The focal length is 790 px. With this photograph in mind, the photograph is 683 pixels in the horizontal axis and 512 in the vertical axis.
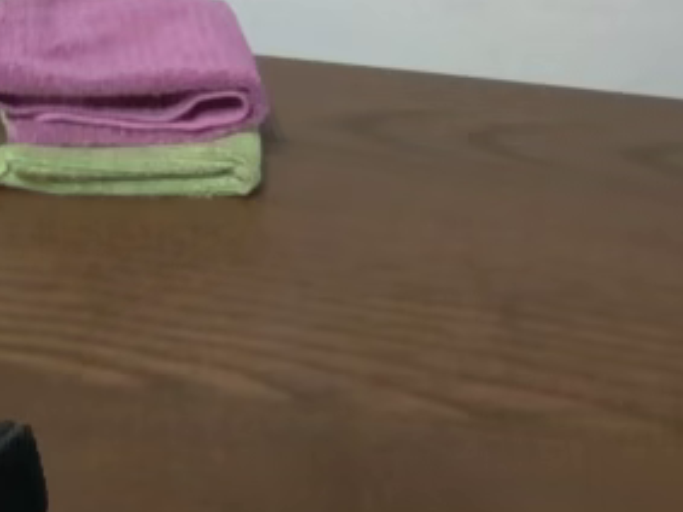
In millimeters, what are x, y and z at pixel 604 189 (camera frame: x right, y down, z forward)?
(167, -42, 485)

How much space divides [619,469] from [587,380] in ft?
0.158

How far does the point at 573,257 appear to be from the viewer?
0.423 meters

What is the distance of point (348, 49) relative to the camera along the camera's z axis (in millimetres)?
618

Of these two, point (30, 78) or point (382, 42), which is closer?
point (30, 78)

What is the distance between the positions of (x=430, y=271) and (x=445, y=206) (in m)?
0.066

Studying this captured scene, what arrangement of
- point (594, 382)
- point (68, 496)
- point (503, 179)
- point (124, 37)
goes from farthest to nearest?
point (503, 179) → point (124, 37) → point (594, 382) → point (68, 496)

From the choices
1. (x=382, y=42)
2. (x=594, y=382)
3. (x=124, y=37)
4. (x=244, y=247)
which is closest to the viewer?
(x=594, y=382)

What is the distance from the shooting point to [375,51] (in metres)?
0.618

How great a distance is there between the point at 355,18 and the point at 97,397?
0.383 m

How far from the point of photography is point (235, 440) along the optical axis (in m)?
0.316

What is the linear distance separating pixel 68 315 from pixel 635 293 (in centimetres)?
27.8

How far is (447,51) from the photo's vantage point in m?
0.614

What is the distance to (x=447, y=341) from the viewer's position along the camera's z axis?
365 mm

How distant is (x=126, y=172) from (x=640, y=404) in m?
0.289

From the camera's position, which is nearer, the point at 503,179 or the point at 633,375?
the point at 633,375

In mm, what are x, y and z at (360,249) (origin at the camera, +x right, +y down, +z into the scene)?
(11, -4, 419)

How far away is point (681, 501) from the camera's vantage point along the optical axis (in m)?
0.301

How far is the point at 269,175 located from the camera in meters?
0.475

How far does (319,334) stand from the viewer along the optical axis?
0.365 m

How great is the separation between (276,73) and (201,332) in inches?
11.35

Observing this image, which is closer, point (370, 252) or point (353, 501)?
point (353, 501)

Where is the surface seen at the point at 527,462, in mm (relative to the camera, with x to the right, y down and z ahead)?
(74, 81, 312)
